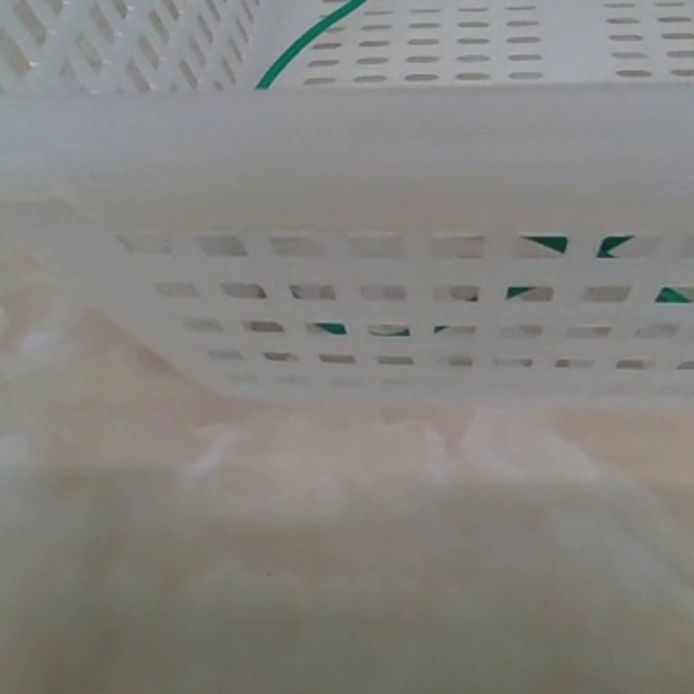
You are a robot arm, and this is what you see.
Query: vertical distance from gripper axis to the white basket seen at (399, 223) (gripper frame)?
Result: 5.0 cm up
